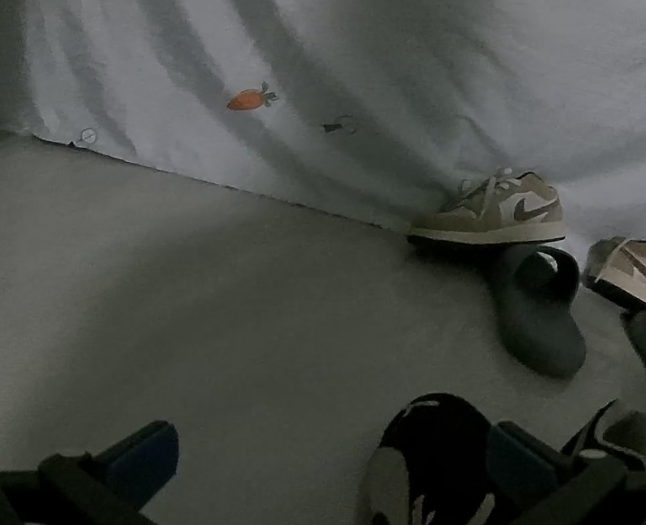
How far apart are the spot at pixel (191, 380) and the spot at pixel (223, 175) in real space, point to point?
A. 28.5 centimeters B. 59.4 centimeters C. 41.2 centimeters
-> C. 41.2 centimeters
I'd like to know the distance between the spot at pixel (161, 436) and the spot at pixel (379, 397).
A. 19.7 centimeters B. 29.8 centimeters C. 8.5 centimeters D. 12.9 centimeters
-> B. 29.8 centimeters
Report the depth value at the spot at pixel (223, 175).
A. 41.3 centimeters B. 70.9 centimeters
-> B. 70.9 centimeters
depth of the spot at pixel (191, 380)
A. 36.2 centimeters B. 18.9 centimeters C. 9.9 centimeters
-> A. 36.2 centimeters
